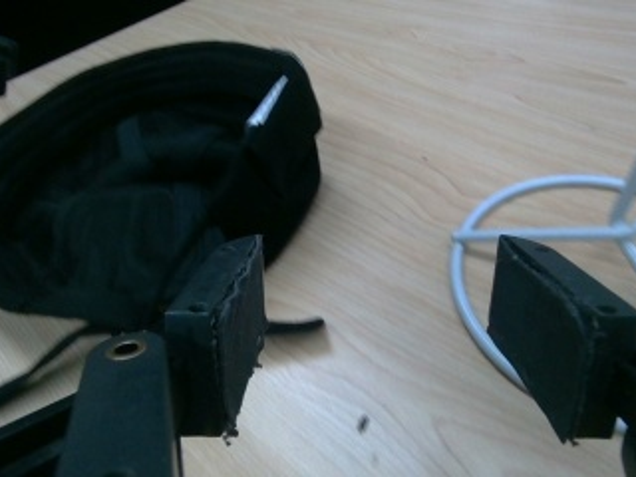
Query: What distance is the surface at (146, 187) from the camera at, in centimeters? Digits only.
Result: 24.4
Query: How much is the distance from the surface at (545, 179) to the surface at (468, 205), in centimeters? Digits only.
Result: 4.4
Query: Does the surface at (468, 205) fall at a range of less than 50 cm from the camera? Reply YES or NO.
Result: YES
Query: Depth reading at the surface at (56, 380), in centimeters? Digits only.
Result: 19.8
